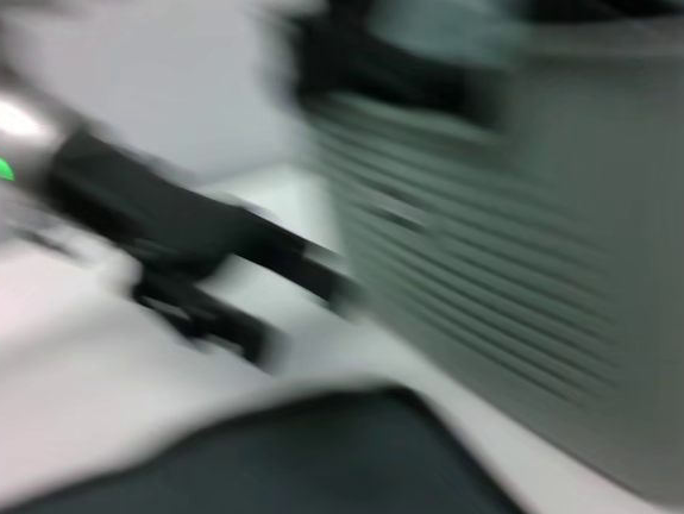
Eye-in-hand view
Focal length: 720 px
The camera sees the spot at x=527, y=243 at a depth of thirty-five centimetres.
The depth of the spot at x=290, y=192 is eighty-two centimetres.
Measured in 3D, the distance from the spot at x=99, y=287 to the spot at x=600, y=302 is forty-nine centimetres.
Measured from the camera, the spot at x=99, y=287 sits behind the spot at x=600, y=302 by thirty-five centimetres.
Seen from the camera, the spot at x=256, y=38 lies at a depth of eighty-five centimetres.
